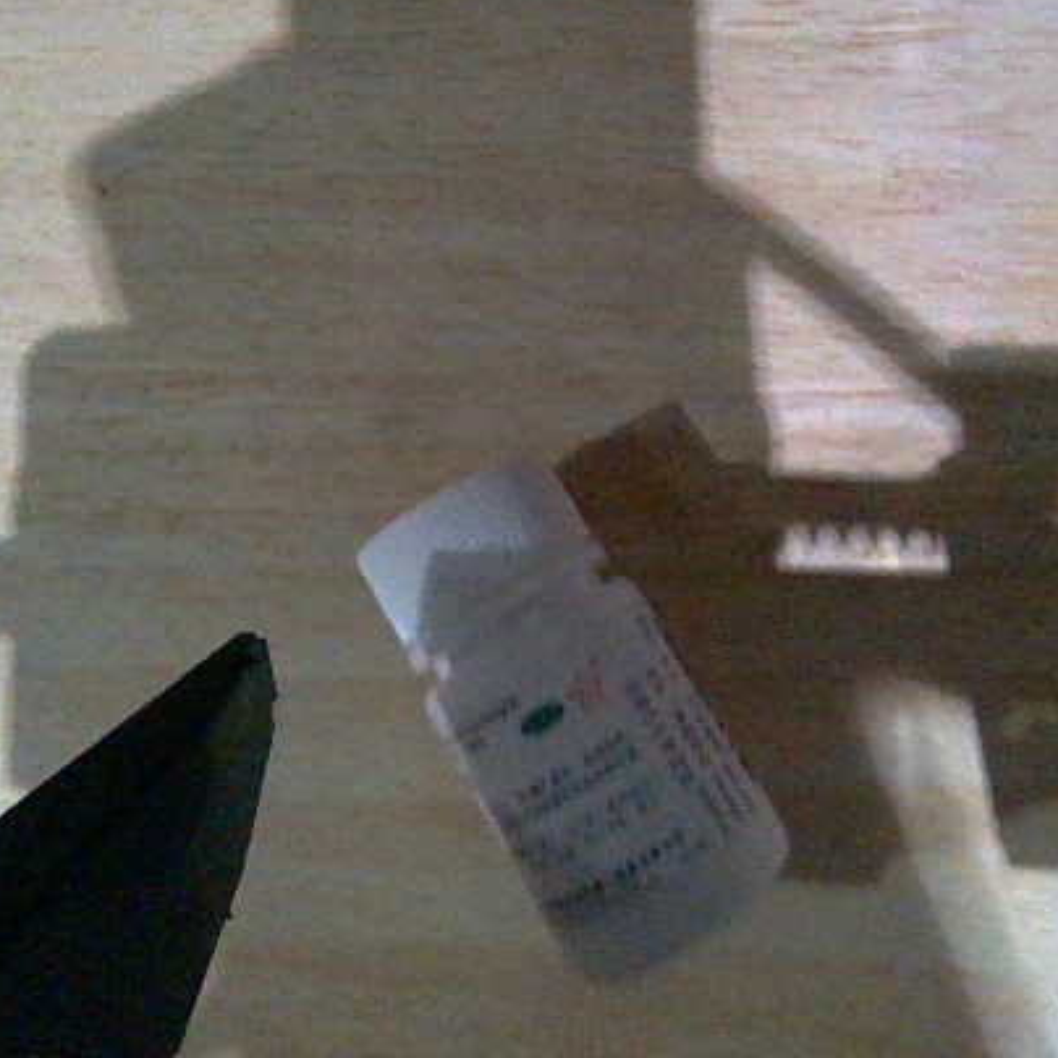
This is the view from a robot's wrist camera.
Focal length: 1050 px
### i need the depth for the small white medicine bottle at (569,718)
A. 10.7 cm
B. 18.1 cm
A.

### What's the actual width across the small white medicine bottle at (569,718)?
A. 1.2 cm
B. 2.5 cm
B.

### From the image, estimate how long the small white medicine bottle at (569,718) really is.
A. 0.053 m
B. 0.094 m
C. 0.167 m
A.

